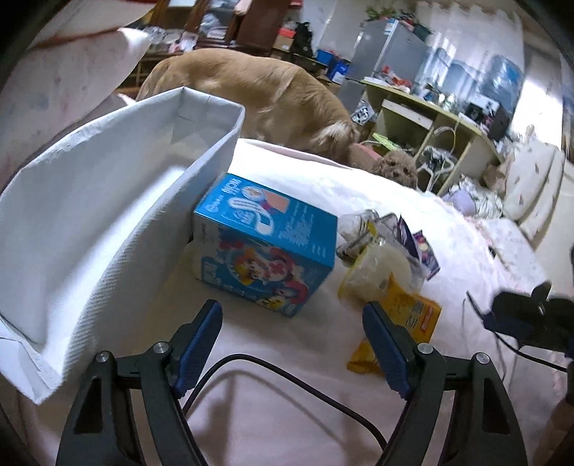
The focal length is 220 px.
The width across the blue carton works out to 0.099 m.
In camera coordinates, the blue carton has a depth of 0.139 m.
